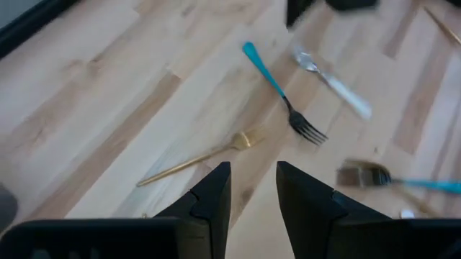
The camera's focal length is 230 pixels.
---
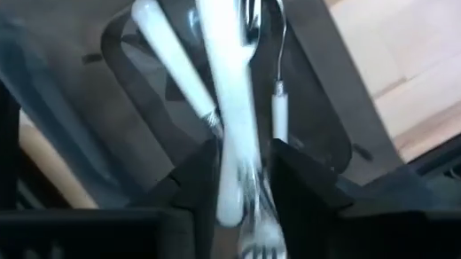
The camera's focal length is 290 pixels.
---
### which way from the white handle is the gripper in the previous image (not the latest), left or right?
left

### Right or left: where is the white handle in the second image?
left

